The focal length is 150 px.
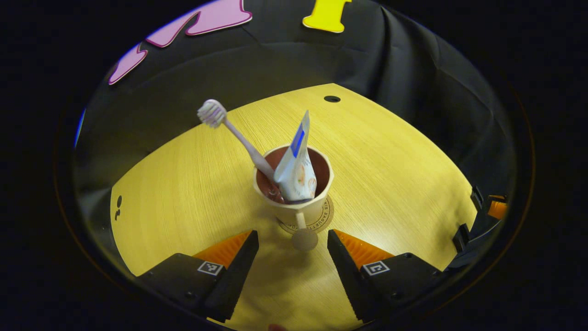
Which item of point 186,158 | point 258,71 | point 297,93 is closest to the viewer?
point 186,158

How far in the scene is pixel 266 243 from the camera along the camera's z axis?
169 mm

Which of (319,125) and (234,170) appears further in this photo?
(319,125)

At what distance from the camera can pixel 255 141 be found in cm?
28.0

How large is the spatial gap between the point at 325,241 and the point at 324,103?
369 millimetres

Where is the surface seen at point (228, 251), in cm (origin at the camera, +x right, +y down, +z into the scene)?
(-5.2, 7.6, 9.2)

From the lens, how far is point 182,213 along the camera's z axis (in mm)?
189

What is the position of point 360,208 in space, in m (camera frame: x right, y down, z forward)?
(0.099, 0.065, 0.193)

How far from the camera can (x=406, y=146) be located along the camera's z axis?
260 millimetres

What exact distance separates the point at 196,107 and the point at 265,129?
0.747ft

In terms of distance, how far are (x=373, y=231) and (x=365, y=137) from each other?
21.2 cm

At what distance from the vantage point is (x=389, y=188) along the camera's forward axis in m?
0.207

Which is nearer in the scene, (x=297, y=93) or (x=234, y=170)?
(x=234, y=170)

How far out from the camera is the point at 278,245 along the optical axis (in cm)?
16.8

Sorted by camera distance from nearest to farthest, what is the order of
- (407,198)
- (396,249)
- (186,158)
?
(396,249), (407,198), (186,158)

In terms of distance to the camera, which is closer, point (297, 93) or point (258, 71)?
point (258, 71)

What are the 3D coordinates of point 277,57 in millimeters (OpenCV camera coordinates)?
(-43, -343, 289)

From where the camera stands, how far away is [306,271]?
14.4 centimetres

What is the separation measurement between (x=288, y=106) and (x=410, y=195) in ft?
1.185

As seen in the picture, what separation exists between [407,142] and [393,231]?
24.0 cm

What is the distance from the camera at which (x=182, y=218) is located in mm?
184

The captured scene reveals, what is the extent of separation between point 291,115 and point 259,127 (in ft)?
0.272

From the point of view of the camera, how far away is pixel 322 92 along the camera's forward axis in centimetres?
40.6
